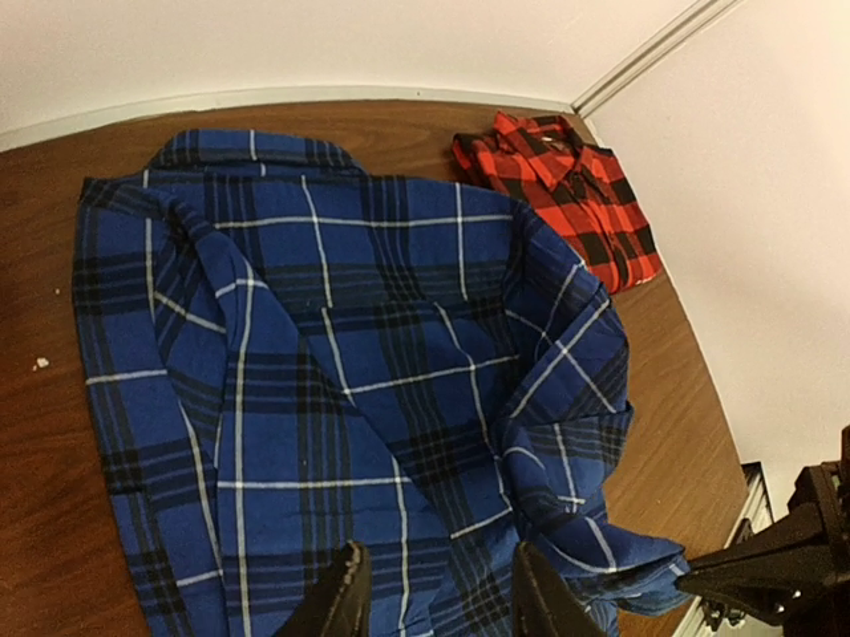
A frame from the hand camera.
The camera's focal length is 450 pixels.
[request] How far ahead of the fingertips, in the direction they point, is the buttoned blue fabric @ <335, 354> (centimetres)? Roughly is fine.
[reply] 21cm.
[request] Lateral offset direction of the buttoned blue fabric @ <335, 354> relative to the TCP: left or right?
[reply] Left.
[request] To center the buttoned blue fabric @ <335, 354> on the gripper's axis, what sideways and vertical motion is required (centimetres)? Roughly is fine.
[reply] Left by 7cm, down by 6cm.
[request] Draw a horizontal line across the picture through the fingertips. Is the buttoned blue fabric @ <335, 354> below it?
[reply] No.
